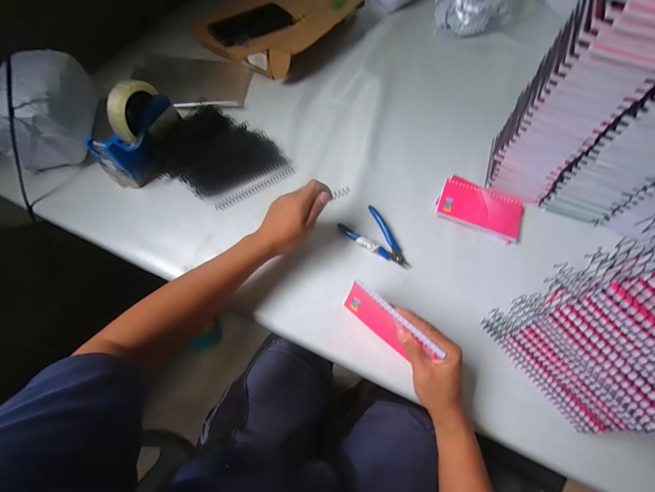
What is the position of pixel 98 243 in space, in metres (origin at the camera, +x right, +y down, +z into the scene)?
(-0.382, -0.004, 0.487)

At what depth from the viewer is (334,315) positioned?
421 mm

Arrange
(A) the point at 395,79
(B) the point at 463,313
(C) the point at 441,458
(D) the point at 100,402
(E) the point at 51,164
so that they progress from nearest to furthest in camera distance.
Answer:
1. (D) the point at 100,402
2. (C) the point at 441,458
3. (B) the point at 463,313
4. (E) the point at 51,164
5. (A) the point at 395,79

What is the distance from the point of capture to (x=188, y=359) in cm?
110.8

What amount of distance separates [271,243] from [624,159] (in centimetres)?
48.5

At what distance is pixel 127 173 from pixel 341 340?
0.45 meters

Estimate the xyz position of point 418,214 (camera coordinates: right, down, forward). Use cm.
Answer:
(15.7, -5.5, 50.4)

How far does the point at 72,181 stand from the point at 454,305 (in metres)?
0.68

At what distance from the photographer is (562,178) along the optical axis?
0.46 m

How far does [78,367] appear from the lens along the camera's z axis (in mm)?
254

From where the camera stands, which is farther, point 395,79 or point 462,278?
point 395,79

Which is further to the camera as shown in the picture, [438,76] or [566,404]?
[438,76]

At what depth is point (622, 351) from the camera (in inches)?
10.57

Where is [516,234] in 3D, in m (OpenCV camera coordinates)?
(0.307, -0.019, 0.474)

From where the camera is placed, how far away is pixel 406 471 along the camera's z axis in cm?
42.7

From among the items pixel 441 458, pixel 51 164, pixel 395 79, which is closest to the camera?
pixel 441 458

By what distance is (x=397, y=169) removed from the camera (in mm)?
552

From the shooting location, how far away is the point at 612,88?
33.5 centimetres

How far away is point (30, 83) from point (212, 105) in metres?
0.27

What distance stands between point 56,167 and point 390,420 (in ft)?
2.40

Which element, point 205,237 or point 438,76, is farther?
point 438,76

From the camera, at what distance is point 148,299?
1.113 ft

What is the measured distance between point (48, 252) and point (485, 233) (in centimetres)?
103.8
